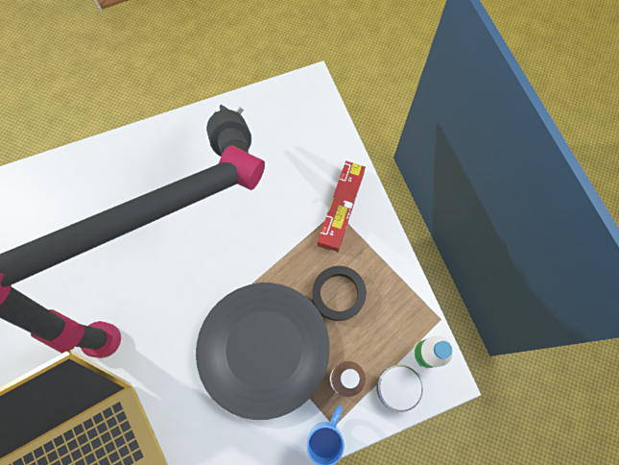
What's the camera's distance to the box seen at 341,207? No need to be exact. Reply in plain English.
Maybe 99cm.

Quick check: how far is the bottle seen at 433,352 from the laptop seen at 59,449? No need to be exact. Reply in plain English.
My estimate is 70cm.

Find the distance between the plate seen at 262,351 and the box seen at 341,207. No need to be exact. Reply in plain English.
That's roughly 33cm.

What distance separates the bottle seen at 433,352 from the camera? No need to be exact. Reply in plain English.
I'd estimate 82cm.

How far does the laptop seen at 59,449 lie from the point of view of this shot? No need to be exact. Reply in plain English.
88cm, roughly.

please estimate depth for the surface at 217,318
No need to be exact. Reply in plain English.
The depth is 94cm.

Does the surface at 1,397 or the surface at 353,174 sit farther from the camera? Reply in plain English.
I'd go with the surface at 353,174.

